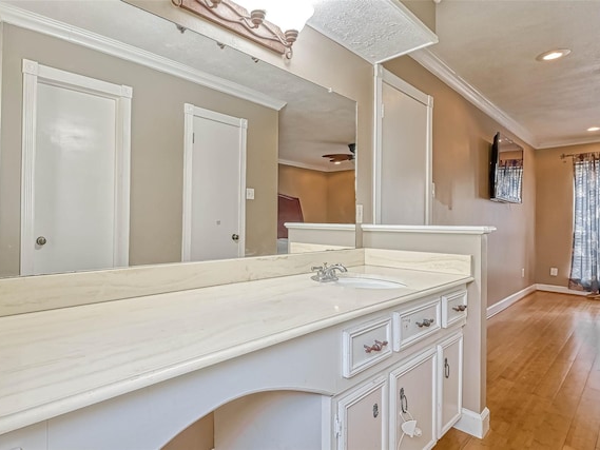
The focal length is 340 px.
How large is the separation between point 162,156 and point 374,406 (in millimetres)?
1105

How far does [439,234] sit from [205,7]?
1.49m

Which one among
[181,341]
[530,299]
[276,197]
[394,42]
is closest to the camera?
[181,341]

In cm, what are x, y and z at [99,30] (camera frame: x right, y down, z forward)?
(-60, -59, 103)

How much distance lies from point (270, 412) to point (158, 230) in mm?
720

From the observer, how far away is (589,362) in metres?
2.60

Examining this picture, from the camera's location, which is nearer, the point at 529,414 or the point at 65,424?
the point at 65,424

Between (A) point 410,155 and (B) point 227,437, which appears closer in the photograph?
(B) point 227,437

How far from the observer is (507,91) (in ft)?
10.6

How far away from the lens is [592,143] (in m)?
4.89

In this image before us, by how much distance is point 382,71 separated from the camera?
218 centimetres

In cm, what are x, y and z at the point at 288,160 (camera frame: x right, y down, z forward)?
(-5, -31, 163)

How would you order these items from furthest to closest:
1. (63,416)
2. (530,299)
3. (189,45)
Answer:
1. (530,299)
2. (189,45)
3. (63,416)

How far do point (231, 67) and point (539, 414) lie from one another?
2.42 metres

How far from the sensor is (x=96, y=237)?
1028mm

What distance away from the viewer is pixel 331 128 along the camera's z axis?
189cm

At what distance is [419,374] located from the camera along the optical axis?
4.40ft

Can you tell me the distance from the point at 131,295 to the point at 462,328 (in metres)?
1.50

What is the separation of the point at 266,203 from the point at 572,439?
192cm

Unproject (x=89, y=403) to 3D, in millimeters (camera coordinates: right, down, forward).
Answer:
(-327, 277, 533)

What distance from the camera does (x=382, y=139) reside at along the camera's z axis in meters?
2.23

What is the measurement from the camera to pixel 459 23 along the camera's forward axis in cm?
213

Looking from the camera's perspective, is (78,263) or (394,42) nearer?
(78,263)
